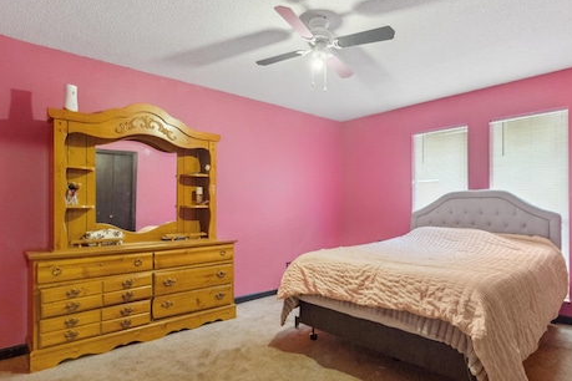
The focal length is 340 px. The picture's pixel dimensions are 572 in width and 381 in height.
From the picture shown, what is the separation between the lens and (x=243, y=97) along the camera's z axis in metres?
4.34

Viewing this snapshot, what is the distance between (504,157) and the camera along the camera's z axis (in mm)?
3609

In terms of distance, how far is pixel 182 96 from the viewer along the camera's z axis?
3894 millimetres

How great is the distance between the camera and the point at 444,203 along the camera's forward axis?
3.94 m

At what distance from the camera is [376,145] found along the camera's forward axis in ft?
16.2

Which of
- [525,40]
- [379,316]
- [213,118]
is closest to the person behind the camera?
[379,316]

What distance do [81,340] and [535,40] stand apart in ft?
14.2

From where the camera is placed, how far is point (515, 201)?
3353 millimetres

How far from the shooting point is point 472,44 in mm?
2730

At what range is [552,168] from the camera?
324 cm

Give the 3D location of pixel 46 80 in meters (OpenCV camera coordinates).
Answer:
(-1.99, -0.92, 3.12)

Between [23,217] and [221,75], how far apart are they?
2.16m

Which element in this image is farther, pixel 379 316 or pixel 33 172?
pixel 33 172

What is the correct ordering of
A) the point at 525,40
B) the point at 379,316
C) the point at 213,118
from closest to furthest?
the point at 379,316, the point at 525,40, the point at 213,118

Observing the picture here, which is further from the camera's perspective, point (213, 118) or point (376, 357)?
point (213, 118)

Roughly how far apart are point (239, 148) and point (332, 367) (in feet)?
9.10

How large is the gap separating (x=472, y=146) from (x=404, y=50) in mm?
1689

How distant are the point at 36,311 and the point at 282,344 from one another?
1823 millimetres

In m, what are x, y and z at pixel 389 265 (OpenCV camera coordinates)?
(0.73, 0.53, 2.25)

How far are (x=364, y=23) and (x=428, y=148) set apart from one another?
7.79ft

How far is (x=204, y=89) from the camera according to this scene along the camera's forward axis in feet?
13.3

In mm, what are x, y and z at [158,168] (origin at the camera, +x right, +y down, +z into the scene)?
(-1260, -209, 3562)
